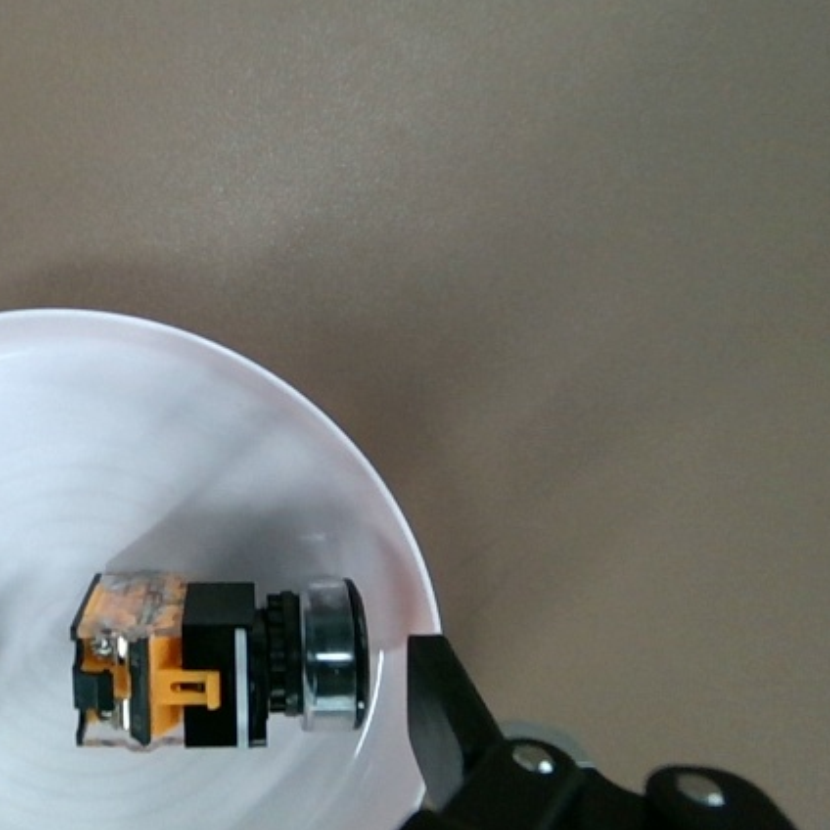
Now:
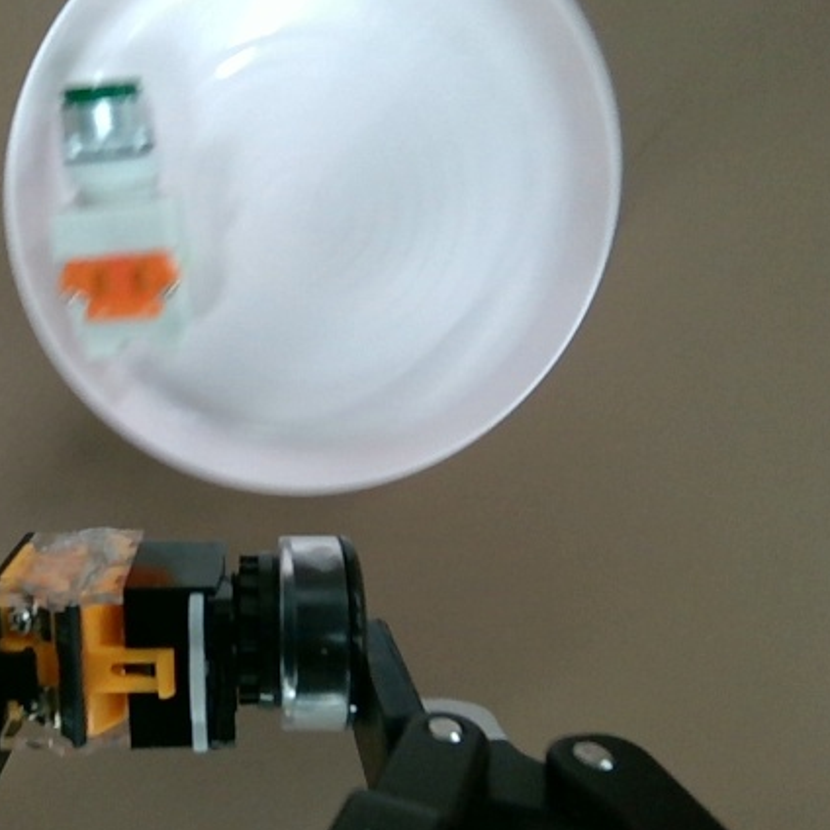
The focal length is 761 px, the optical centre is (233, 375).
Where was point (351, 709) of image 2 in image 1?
on the gripper
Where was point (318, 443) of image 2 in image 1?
out of view
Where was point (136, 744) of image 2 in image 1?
moved
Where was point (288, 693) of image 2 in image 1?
moved
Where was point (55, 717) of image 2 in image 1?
moved
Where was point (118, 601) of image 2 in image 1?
moved
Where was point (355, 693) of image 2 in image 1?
on the gripper
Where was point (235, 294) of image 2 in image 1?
[0, 735]
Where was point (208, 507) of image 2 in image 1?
out of view
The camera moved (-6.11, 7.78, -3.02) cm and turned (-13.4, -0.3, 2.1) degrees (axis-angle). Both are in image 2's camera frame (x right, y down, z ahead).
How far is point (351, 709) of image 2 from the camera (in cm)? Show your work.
Match in image 1: it moves with the camera, so can't triangulate
Depth by eye ≈ 13.6 cm
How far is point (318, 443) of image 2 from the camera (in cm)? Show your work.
Match in image 1: out of view, so can't triangulate
Depth by eye ≈ 27.2 cm
